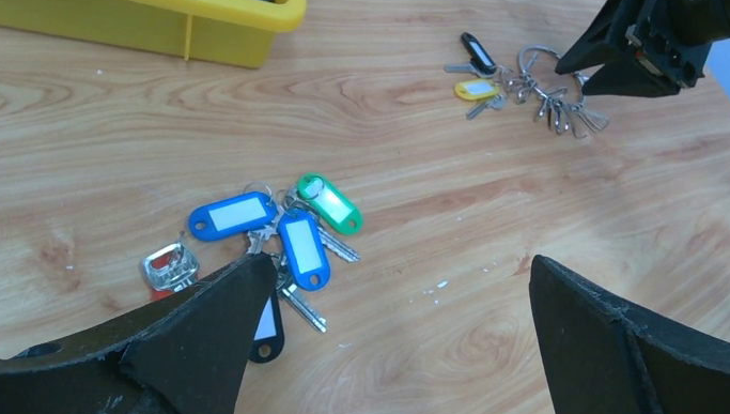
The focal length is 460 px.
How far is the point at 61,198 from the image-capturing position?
24.2 cm

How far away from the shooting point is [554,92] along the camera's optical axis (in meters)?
0.445

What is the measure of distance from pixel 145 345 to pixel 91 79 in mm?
246

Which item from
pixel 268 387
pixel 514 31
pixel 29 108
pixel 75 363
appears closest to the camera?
pixel 75 363

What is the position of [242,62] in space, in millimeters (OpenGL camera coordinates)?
(-81, 95, -313)

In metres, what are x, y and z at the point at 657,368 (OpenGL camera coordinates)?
(0.048, -0.027, -0.072)

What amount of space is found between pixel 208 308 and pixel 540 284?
92 mm

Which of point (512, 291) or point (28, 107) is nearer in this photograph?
point (28, 107)

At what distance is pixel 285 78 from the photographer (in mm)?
329

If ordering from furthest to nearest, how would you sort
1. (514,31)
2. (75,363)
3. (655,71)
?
(514,31), (655,71), (75,363)

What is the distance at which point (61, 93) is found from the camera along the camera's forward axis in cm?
26.6

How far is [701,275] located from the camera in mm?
407

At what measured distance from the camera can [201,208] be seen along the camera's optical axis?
0.260m

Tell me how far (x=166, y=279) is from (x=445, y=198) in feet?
0.621

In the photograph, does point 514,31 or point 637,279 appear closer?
point 637,279

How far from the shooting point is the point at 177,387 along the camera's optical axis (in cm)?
9.4

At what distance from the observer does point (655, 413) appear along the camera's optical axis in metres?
0.072

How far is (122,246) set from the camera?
242 mm

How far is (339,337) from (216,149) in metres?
0.134

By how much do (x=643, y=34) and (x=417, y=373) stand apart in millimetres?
289

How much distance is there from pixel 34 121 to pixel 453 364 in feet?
0.880

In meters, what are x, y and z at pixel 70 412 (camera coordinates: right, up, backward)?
(-0.040, -0.028, -0.065)

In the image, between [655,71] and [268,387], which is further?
[655,71]
